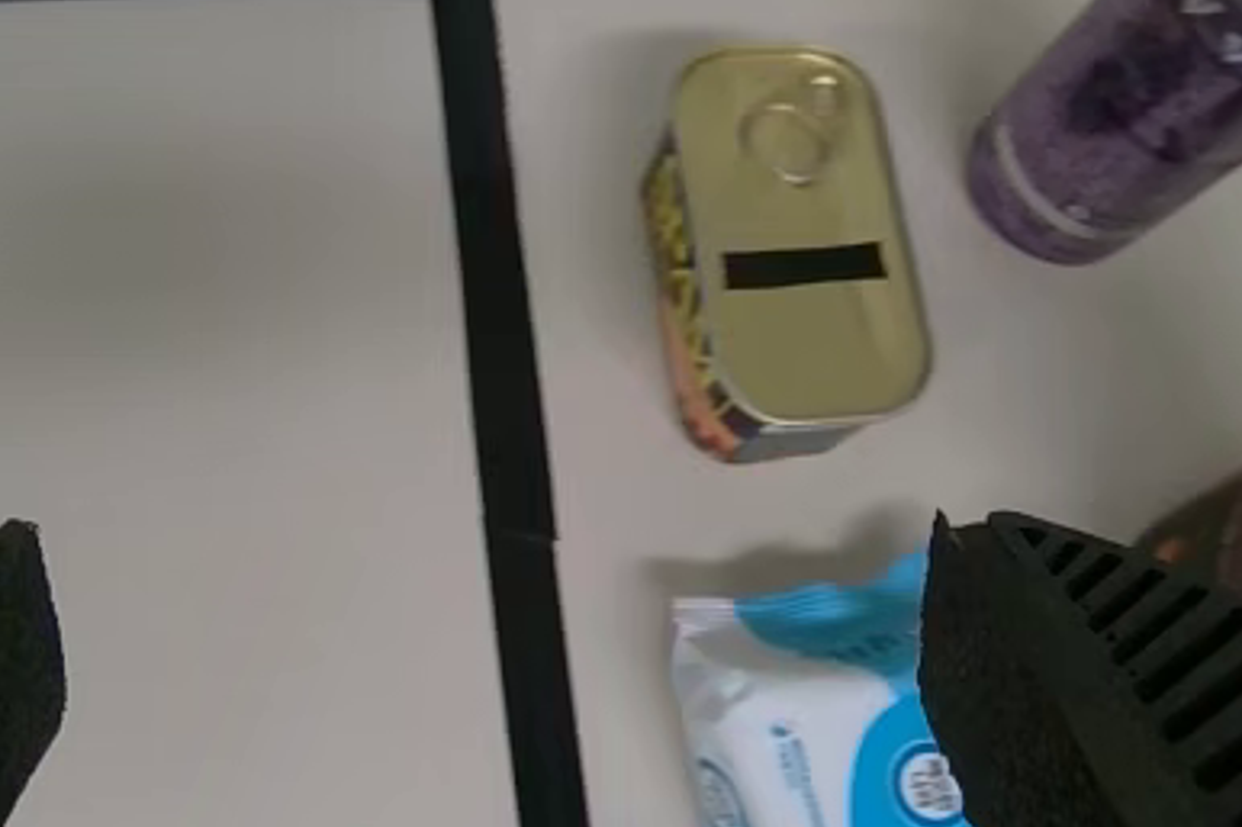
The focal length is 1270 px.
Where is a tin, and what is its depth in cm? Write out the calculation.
Pixel: (789, 300)
Edge pixels: (742, 51), (817, 452)
Size in the image = √((817 − 742)² + (452 − 51)²) = 408 px
Real size ≈ 10.6 cm
Distance = focal length × real size ÷ size in the image = 1270 × 10.6 ÷ 408 = 33.0 cm
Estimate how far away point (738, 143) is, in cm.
32.1
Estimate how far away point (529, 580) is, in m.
0.332
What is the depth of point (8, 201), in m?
0.334
